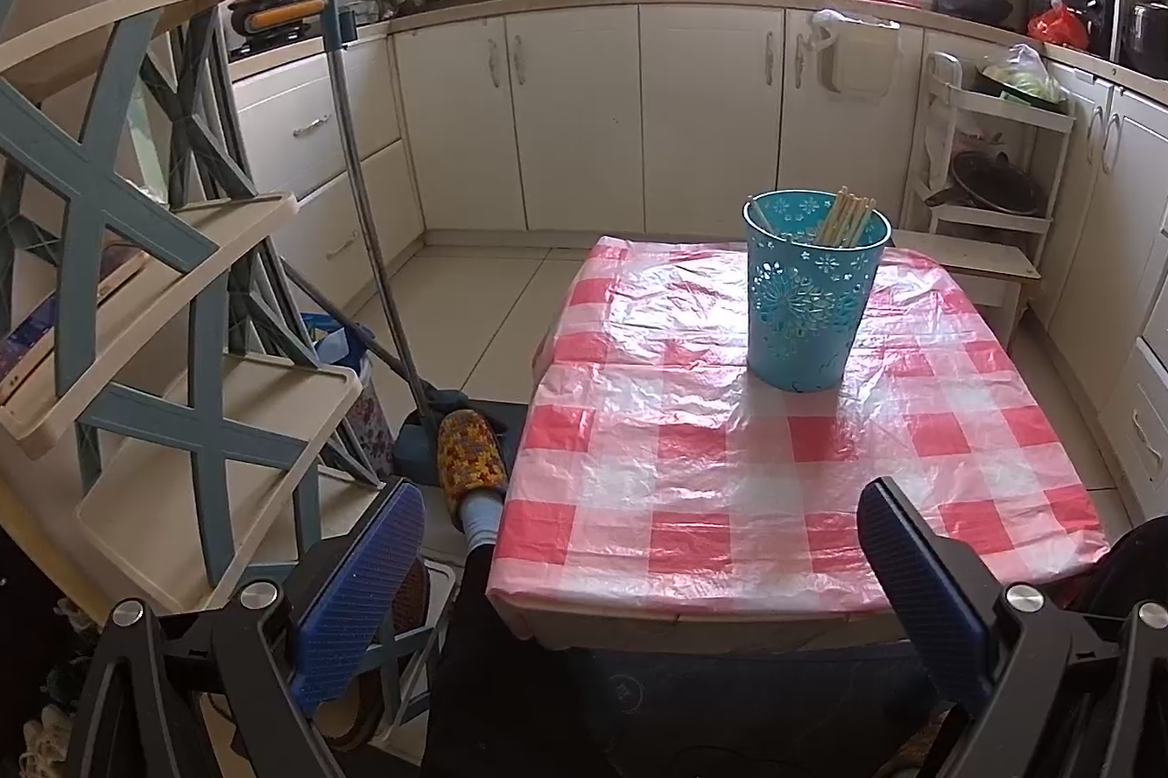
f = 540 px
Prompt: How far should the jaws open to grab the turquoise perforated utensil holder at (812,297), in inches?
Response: 4.4 in

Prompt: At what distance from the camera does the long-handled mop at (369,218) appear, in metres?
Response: 0.622 m

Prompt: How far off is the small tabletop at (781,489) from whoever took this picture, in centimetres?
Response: 39.8 cm

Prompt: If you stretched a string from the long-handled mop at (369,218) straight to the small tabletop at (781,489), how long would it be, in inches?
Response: 22.6 in

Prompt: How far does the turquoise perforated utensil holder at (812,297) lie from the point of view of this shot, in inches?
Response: 16.8 in

